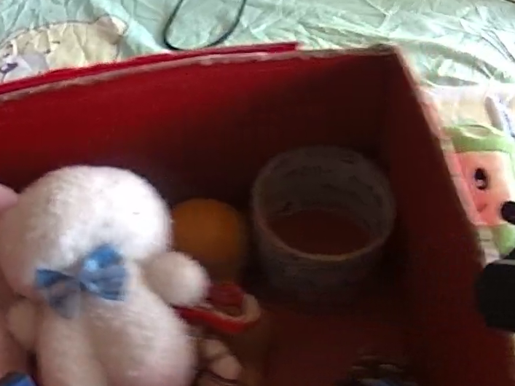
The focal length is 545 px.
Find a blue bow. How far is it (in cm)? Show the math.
Position in the image: (99, 290)
Edges: (45, 297), (126, 266)
Size in the image = sqrt((126 - 45)^2 + (297 - 266)^2) = 87 px
Physical size: about 3.9 cm
Distance from the camera = focal length * physical size / size in the image = 545 * 3.9 / 87 = 24.4 cm
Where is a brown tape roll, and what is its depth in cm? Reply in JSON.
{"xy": [321, 217], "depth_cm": 35.0}
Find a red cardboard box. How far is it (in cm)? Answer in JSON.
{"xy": [441, 173], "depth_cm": 22.0}
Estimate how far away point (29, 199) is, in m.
0.23
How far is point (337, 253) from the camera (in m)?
0.33
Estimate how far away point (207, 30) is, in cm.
48.6
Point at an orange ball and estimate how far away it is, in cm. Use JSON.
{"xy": [209, 231], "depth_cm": 29.5}
